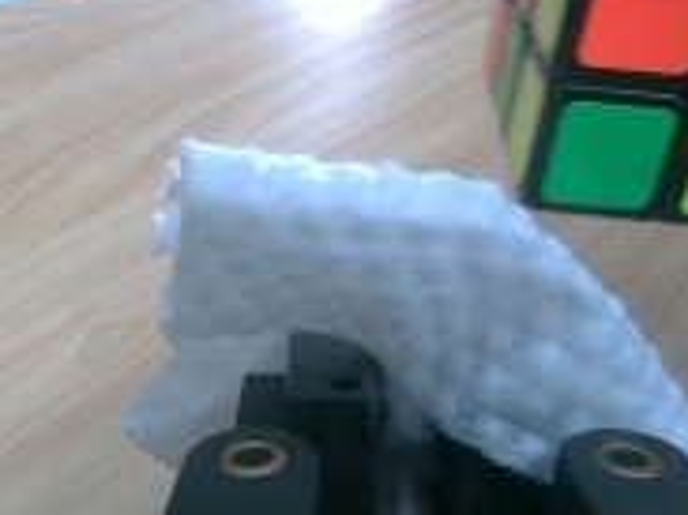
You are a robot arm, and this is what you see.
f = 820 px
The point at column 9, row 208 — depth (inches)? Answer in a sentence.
I'd say 10.7 inches.
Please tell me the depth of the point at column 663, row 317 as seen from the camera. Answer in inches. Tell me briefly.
Estimated at 9.9 inches.
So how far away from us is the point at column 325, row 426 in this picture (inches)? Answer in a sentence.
It's 3.2 inches away.
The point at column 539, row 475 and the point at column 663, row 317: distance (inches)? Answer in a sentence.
The distance is about 7.5 inches.
